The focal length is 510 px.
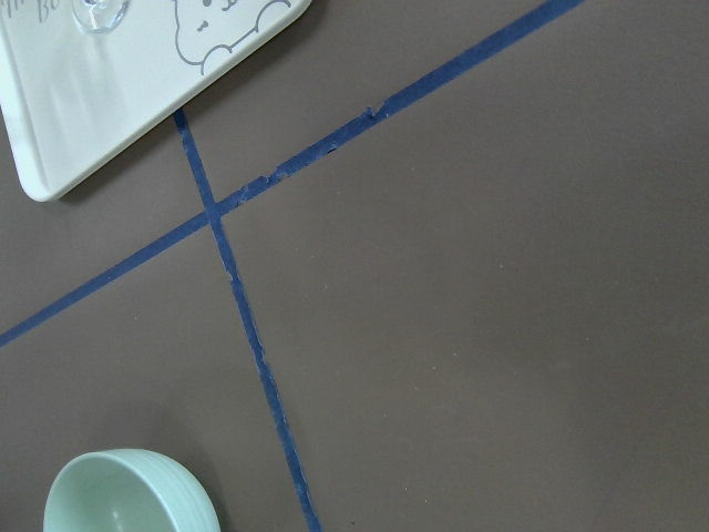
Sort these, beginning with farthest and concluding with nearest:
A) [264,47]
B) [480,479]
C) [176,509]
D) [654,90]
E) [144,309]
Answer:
[144,309] → [264,47] → [176,509] → [480,479] → [654,90]

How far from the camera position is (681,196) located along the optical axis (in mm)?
225

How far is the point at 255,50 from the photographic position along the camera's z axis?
32.3 cm

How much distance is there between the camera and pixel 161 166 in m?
0.367

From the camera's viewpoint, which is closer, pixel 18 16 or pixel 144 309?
pixel 144 309

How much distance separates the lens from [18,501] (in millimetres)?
456

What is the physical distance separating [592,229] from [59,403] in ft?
1.393

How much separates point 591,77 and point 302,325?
20.4 cm

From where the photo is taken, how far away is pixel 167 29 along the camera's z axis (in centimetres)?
35.9

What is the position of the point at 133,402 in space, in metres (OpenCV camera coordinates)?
(-0.167, 0.104, 0.385)

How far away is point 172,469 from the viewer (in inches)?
12.74

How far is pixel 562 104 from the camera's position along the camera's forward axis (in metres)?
0.246

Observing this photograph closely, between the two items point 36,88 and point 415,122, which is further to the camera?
point 36,88

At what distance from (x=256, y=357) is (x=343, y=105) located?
167 mm

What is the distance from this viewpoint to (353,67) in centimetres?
29.6

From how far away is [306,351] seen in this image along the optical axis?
0.314 metres

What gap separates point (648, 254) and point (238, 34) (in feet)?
0.890

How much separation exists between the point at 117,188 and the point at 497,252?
0.942 feet

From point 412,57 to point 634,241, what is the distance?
14.8 cm

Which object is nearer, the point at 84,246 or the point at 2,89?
the point at 84,246

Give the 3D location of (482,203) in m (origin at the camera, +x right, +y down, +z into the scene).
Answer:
(0.065, -0.031, 0.264)

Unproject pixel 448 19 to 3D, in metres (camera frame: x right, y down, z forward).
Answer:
(0.049, -0.129, 0.270)

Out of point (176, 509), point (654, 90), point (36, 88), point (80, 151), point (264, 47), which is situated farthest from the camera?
point (36, 88)
